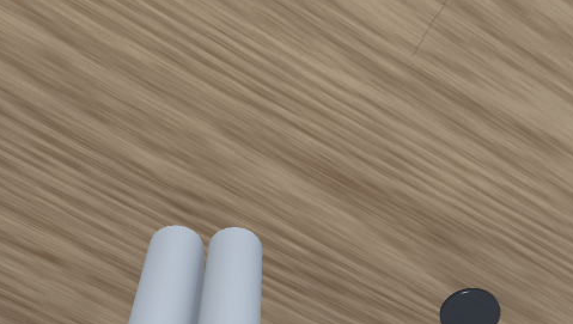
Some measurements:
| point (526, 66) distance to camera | 8.3 inches. |
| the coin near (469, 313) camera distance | 9.7 inches. |
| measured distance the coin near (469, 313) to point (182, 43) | 5.0 inches. |
